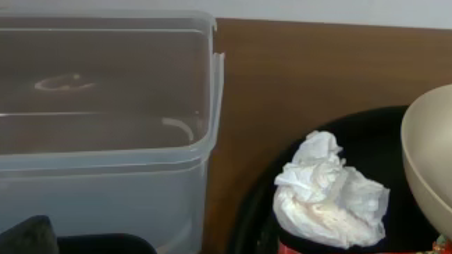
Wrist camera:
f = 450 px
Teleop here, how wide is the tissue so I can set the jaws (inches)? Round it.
3

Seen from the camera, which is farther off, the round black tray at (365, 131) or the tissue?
round black tray

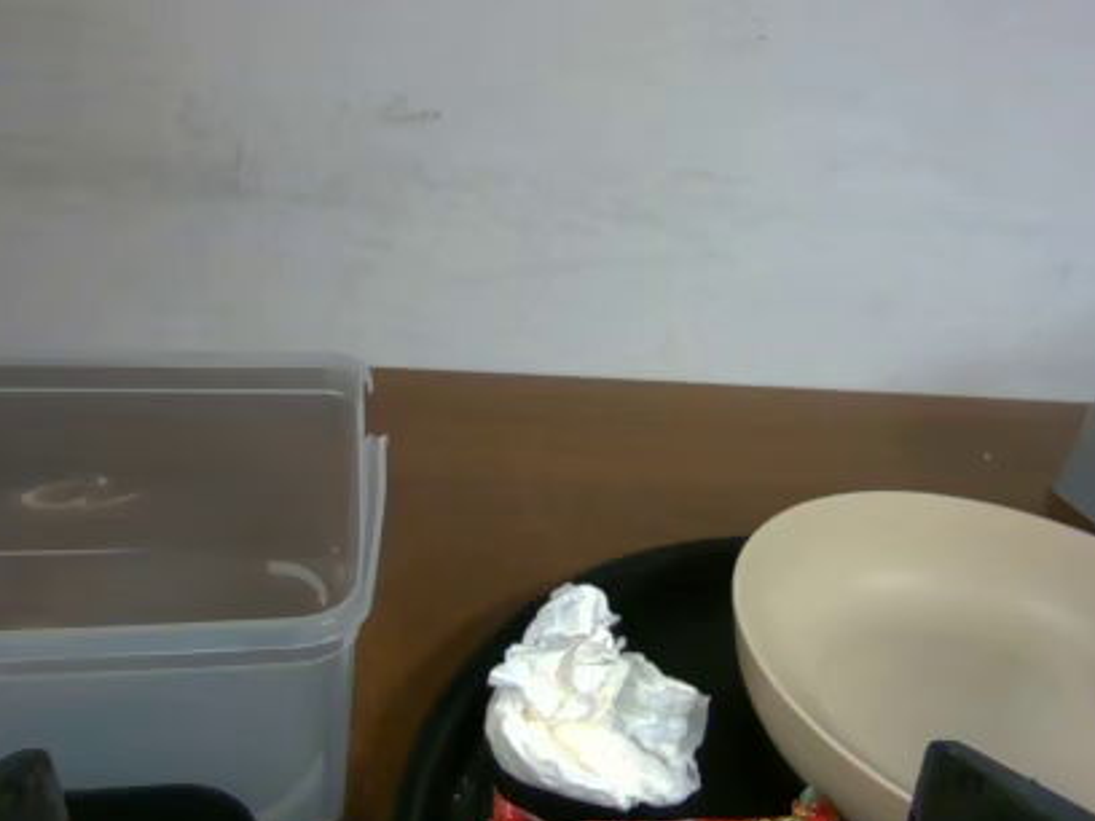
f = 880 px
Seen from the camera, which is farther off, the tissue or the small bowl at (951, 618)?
small bowl

